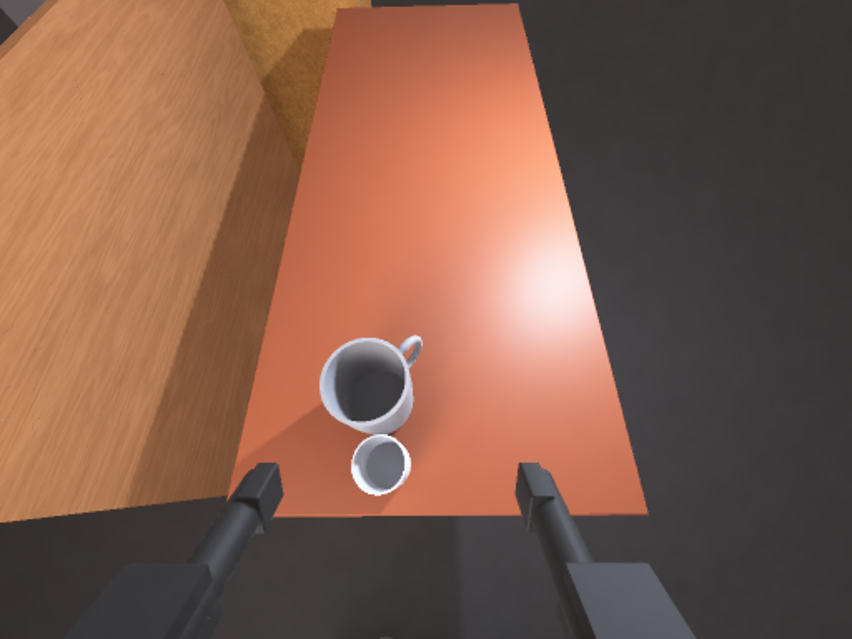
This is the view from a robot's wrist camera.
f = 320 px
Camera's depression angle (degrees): 65
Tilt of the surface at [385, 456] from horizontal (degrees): 0
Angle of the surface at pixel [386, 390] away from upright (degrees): 90
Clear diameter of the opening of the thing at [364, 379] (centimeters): 8.6
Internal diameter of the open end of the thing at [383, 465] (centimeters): 5.4
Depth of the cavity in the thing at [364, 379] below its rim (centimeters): 10.9
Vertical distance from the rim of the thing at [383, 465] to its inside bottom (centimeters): 7.2
